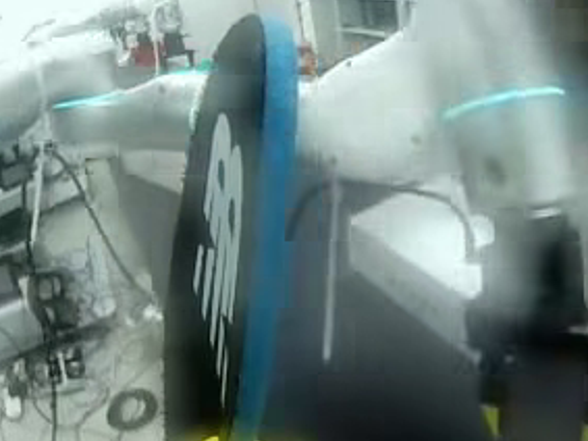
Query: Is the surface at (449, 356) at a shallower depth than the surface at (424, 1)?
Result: no
